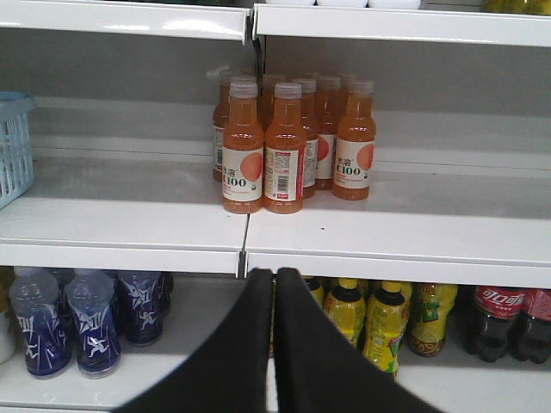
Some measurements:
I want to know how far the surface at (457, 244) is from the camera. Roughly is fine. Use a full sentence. Looking through the camera, the surface at (457, 244) is about 603 millimetres away.
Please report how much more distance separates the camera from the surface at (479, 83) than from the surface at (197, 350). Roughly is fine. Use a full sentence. In this image, the surface at (479, 83) is behind the surface at (197, 350) by roughly 736 millimetres.
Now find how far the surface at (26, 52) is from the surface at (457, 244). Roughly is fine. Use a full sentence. The straight-line distance between the surface at (457, 244) and the surface at (26, 52) is 820 millimetres.
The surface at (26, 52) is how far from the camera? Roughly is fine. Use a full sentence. The distance from the camera to the surface at (26, 52) comes out to 805 millimetres.
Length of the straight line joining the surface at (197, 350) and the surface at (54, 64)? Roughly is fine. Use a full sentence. From the surface at (197, 350) to the surface at (54, 64) it is 879 millimetres.
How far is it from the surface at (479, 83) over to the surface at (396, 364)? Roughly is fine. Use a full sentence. The surface at (396, 364) lies at a distance from the surface at (479, 83) of about 537 millimetres.
